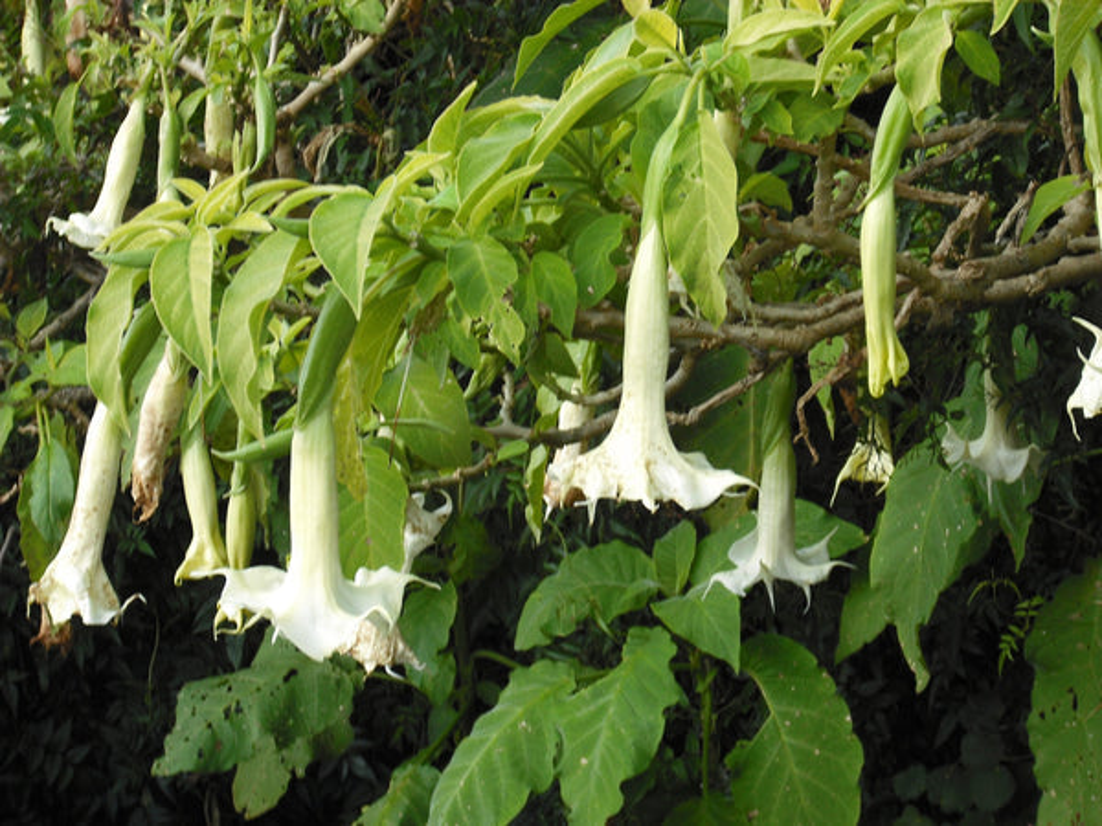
- What depth would a depth sensor at the camera report for the brugmansia flower near (314,536)?
- 1.39 m
- How far is the brugmansia flower near (314,536) located from the pale green young leaf near (702,213)?
- 0.38 m
- Measure the straight-line distance from the spot at (489,188) to the flower tube near (643,390).
- 0.19 m
- What distance is the pale green young leaf near (702,213) from the camera at?
- 1.30 m
- The spot at (652,305) is how far from the spot at (647,334)?
- 0.02 m
- how far away is the flower tube near (643,390) from the camera in this shot
- 1.35 m
